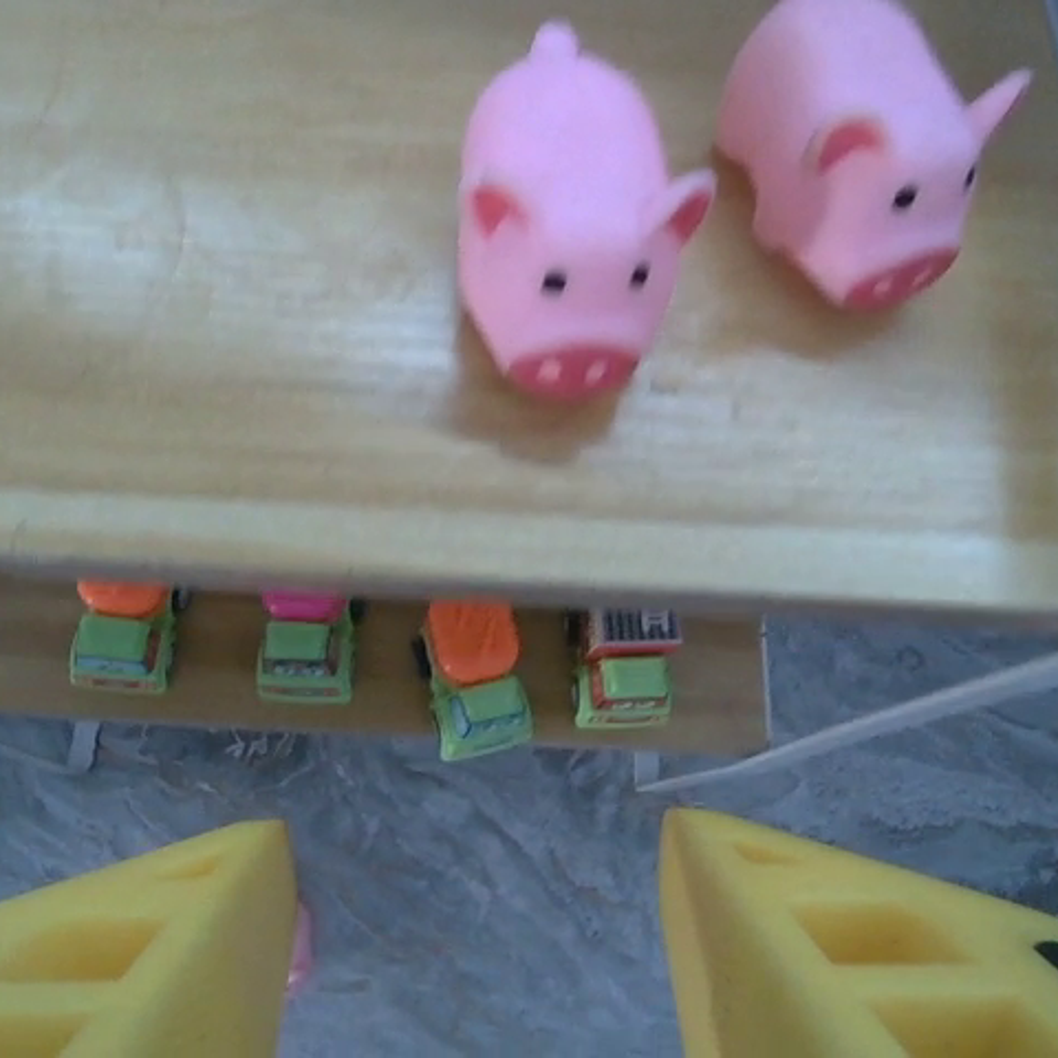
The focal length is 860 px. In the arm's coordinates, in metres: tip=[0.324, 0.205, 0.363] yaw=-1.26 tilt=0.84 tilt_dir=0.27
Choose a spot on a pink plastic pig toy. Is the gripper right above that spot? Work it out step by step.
Pink plastic pig toy: pixel (576, 219)
Going straight down, the gripper lands at: (452, 884)
Offset right in the image: about 0.014 m
Offset up in the image: about 0.073 m
Image right, in the arm's axes = (cos(yaw), sin(yaw)) = (cos(-1.26), sin(-1.26)) = (0.306, -0.952)
Image up, in the arm's axes = (-sin(yaw), cos(yaw)) = (0.952, 0.306)
Move = offset right * image right + offset up * image up = 0.014 * (0.306, -0.952) + 0.073 * (0.952, 0.306) = (0.074, 0.009) m
Goal = tip + move = (0.324, 0.205) + (0.074, 0.009) = (0.398, 0.214) m
Length of the move = sqrt(0.074^2 + 0.009^2) = 0.075 m
Lined up (within 0.02 m)? 0.075 >= 0.02, so no
